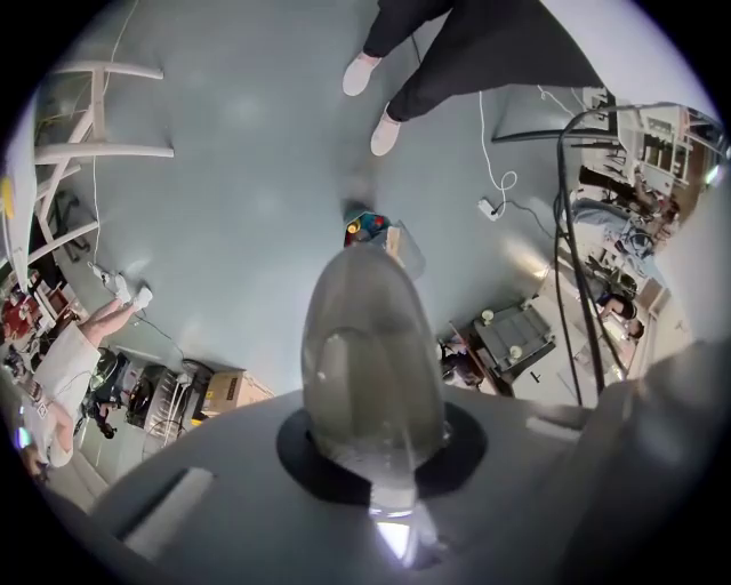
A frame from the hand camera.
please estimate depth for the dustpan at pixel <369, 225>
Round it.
Around 0.77 m

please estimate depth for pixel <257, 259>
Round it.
Around 0.87 m

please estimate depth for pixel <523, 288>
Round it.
Around 1.71 m

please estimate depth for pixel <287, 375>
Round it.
Around 1.61 m

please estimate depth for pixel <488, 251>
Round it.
Around 1.22 m

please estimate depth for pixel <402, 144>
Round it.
Around 0.68 m

